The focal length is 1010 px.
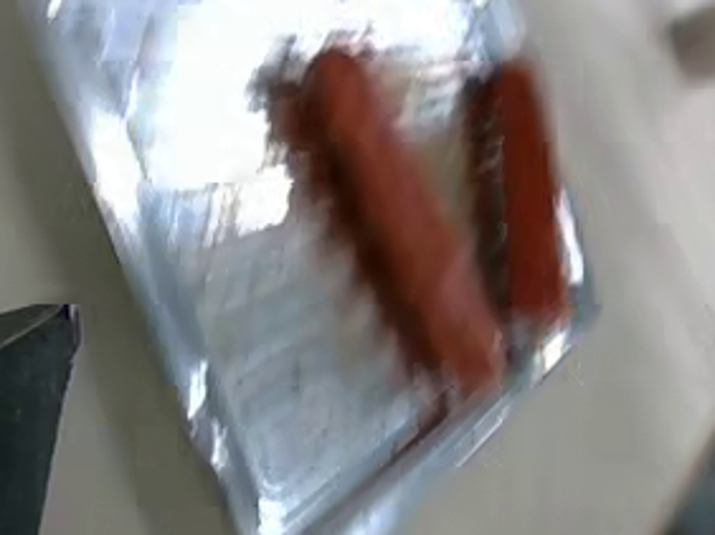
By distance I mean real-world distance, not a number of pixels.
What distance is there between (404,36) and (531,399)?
108 millimetres

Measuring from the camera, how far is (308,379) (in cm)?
21.2

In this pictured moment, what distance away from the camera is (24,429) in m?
0.086

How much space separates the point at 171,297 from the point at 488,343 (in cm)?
9.6

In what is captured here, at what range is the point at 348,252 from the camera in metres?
0.233

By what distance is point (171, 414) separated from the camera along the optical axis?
18.0 cm

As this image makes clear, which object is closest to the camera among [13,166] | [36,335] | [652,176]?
[36,335]

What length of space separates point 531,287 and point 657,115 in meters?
0.179

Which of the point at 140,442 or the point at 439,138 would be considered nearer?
the point at 140,442

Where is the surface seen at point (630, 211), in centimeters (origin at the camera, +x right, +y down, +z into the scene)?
(10.3, -2.1, 38.1)

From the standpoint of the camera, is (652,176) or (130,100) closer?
(130,100)

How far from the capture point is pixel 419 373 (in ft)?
0.803

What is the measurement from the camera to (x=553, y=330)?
291 millimetres

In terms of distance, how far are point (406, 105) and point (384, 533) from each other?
0.371 feet

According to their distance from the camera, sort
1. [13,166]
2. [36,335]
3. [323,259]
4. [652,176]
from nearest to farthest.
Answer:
[36,335], [13,166], [323,259], [652,176]

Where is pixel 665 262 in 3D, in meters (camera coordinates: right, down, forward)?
(0.122, -0.002, 0.397)

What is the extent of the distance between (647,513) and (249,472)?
187mm

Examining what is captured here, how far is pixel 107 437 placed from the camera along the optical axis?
16.7 centimetres

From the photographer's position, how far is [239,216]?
0.207 m

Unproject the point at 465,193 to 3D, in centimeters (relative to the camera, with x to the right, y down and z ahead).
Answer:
(3.0, -2.1, 28.2)

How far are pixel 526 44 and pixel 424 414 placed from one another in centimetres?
15.3

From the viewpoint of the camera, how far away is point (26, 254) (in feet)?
0.534
